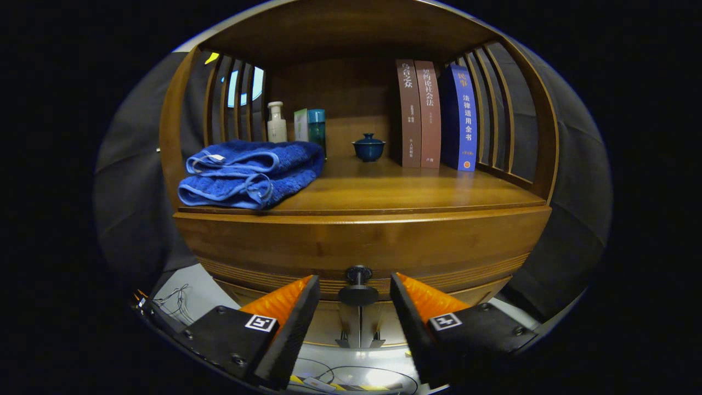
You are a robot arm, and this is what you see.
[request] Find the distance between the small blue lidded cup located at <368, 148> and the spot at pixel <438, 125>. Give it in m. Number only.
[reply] 0.149
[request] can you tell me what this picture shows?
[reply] a gripper with orange and black fingers is in front of a wooden shelf holding a folded blue towel, a couple of bottles, a small dark blue lidded pot and some thick upright books.
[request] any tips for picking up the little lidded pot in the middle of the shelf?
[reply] grip it gently around the body and keep it upright, since the lid could come off.
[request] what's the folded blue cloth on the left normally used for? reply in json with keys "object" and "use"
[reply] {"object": "blue towel", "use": "drying or wiping things"}
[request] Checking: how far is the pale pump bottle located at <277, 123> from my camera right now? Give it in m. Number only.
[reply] 0.334
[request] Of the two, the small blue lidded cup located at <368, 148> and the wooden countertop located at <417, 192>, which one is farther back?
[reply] small blue lidded cup
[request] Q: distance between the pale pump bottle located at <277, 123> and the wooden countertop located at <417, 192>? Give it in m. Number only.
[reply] 0.339
